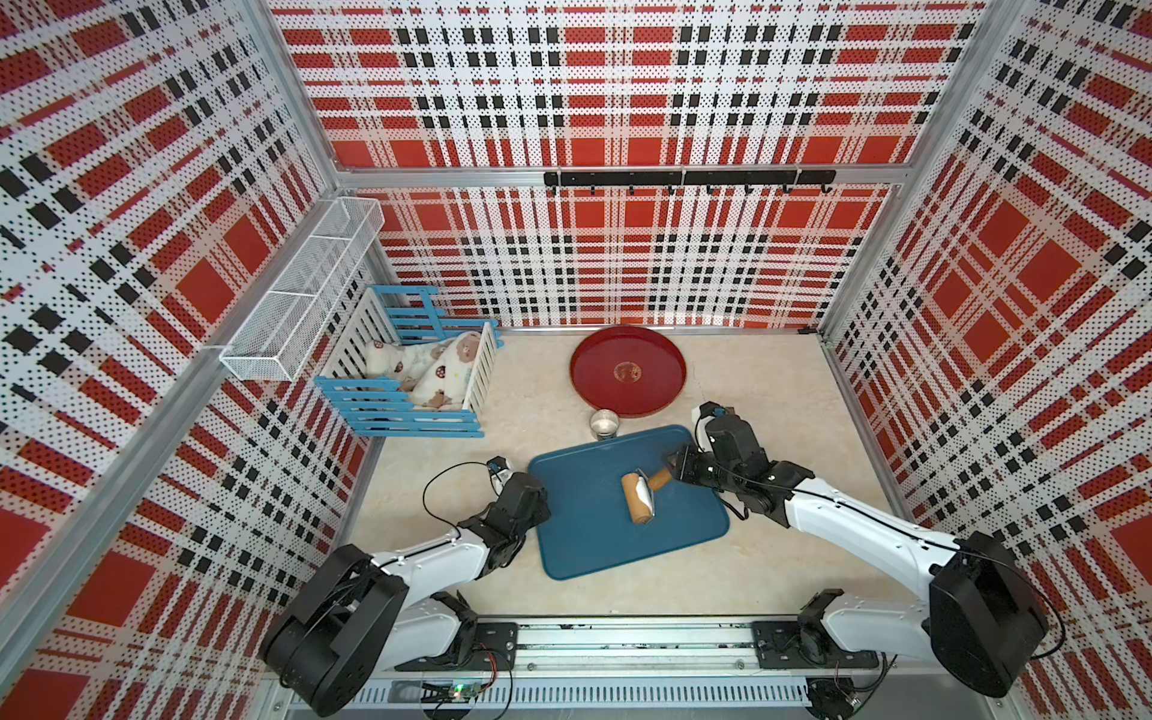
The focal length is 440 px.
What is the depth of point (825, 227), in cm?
103.5
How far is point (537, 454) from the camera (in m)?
0.982
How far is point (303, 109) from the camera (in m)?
0.799
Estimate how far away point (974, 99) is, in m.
0.786
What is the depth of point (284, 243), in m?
0.786
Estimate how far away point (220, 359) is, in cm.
61.4
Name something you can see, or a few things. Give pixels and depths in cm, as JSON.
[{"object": "teal plastic tray", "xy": [591, 528], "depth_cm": 87.2}, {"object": "round red tray", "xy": [629, 371], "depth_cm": 114.2}, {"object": "aluminium base rail", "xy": [462, 664], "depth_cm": 72.1}, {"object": "white wire mesh basket", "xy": [275, 338], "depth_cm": 70.4}, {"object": "blue white toy crib", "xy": [404, 315], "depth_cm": 119.0}, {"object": "baby doll in crib", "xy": [435, 375], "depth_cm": 105.5}]
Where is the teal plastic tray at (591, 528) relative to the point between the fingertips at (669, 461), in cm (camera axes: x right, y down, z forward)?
-15.1, 13.6, 1.9
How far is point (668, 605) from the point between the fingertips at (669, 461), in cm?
25.7
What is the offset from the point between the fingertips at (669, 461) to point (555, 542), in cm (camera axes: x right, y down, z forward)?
-22.2, 15.9, 0.4
